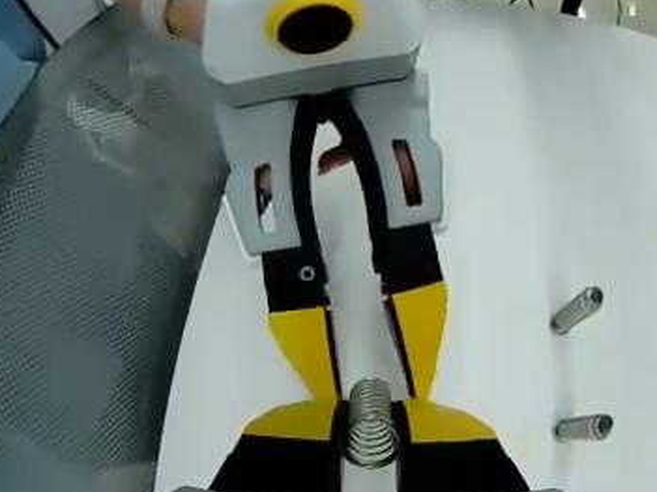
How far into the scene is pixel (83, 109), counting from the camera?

About 24.0 cm.

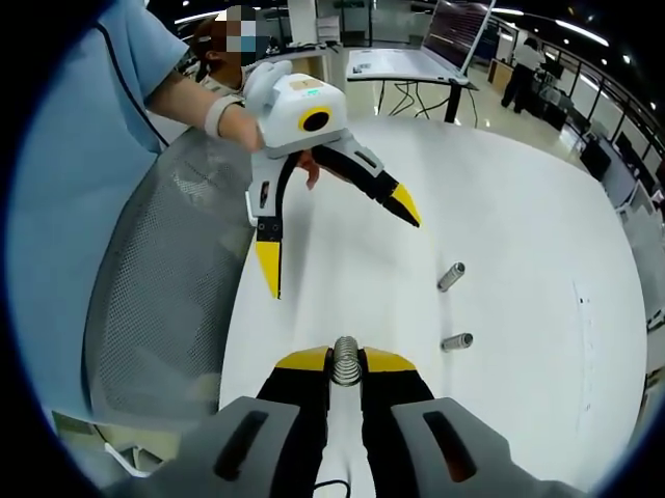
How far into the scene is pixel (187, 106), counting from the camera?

About 17.2 cm.

